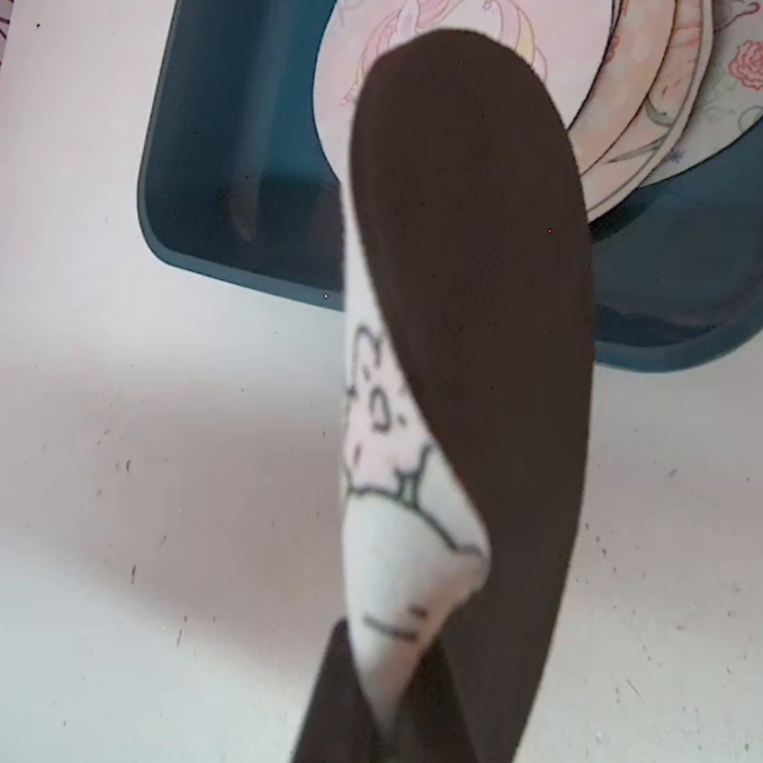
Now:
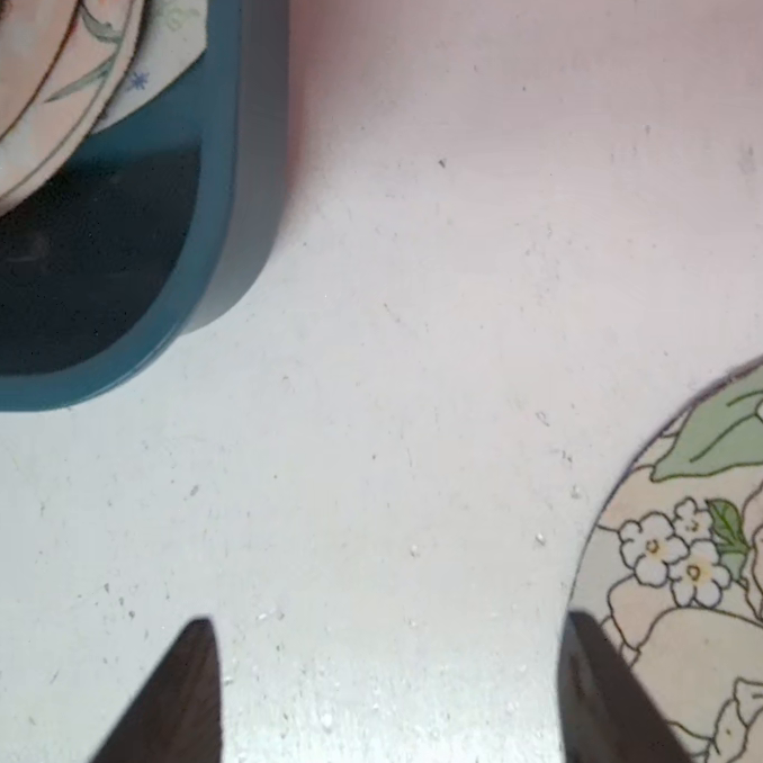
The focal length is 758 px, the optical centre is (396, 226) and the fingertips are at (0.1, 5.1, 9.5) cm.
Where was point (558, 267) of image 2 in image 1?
out of view
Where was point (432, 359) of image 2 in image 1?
out of view
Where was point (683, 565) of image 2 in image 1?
out of view
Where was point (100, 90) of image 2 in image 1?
[650, 159]
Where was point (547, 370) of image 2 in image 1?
out of view
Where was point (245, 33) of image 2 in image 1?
out of view
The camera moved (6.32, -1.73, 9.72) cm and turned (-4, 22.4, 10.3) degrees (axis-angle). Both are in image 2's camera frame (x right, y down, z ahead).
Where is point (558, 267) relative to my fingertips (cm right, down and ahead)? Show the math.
In image 1: out of view, so can't triangulate
Depth by eye ~ 21.4 cm
Right of the camera = (x - centre x) * depth / focal length = (558 - 396) * 21.4 / 758 = 4.6 cm
Down from the camera = (y - centre y) * depth / focal length = (267 - 226) * 21.4 / 758 = 1.2 cm
Offset = (right, down, depth) - fingertips = (4.6, 1.2, 21.4) - (0.1, 5.1, 9.5) = (4.5, -3.9, 11.9) cm
Between the fingers? no
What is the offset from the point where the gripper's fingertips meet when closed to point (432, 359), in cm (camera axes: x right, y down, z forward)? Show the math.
In image 1: out of view, so can't triangulate
Depth by eye ~ 22.1 cm
Right of the camera ~ 1.0 cm
Down from the camera ~ 3.6 cm
Offset = (right, down, depth) - fingertips = (1.0, 3.6, 22.1) - (0.1, 5.1, 9.5) = (0.9, -1.5, 12.6) cm
Between the fingers? no
